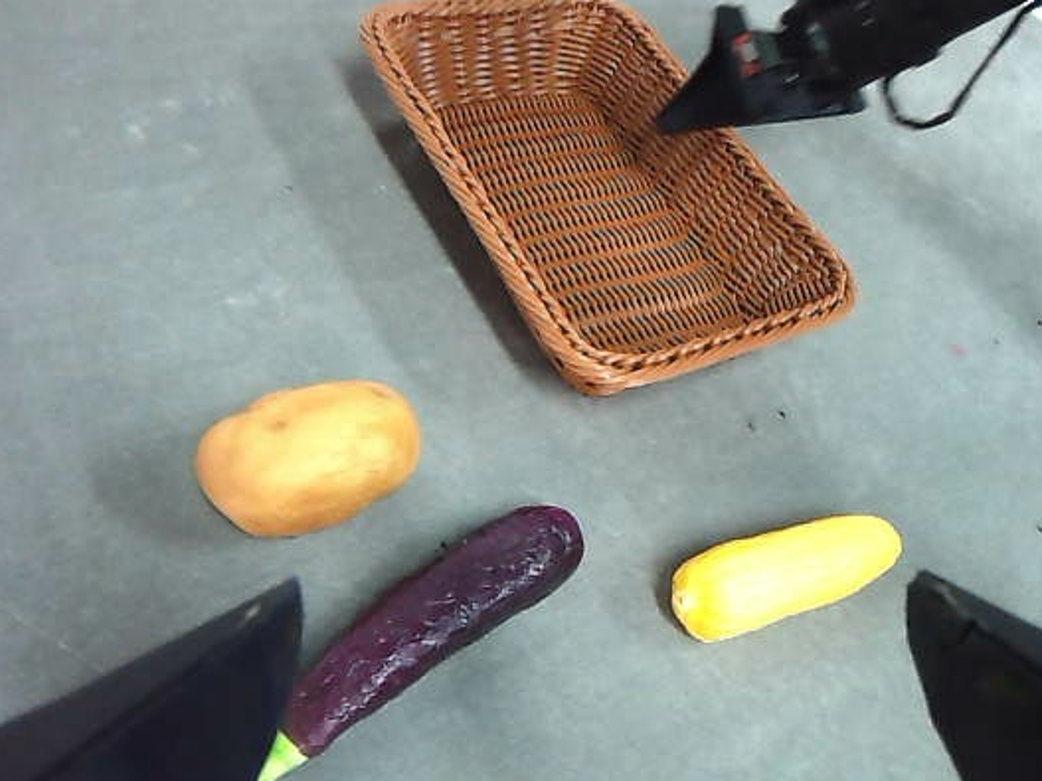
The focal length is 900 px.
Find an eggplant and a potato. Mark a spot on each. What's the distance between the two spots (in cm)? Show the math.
Eggplant: at (524, 552), depth ≈ 38.0 cm
Potato: at (305, 457), depth ≈ 36.0 cm
Difference in the image plane ≈ 9.5 cm
Depth difference = 38.0 - 36.0 = 2.0 cm
Total distance = √(difference in the image plane² + depth difference²) = √(9.5² + 2.0²) = 9.7 cm
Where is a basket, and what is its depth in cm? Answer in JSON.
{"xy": [653, 256], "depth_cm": 56.1}
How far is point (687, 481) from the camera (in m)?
0.47
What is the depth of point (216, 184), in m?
0.50
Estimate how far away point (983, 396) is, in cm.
57.9
